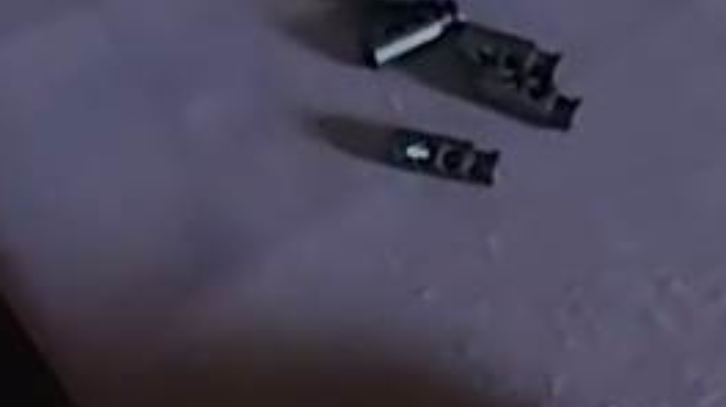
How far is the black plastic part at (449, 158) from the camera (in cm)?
35.7
